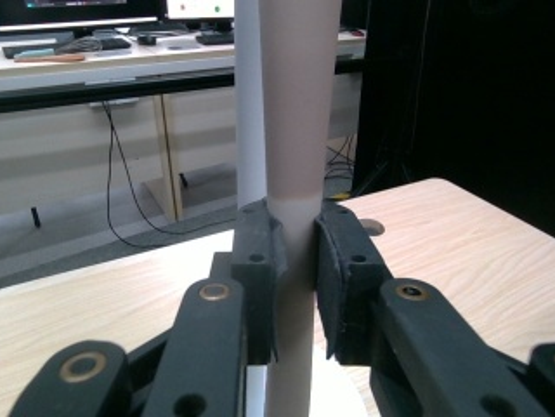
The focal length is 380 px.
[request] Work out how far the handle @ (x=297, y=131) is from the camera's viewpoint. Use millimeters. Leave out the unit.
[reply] 85
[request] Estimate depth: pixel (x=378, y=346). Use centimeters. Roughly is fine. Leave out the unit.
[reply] 8
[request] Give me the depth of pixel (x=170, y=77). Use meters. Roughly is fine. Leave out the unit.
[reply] 1.07
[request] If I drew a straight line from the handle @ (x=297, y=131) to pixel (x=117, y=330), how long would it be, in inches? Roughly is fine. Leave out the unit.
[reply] 16
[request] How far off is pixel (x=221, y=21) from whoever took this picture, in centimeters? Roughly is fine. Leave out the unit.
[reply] 179
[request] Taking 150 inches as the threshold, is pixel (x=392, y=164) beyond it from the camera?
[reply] nope
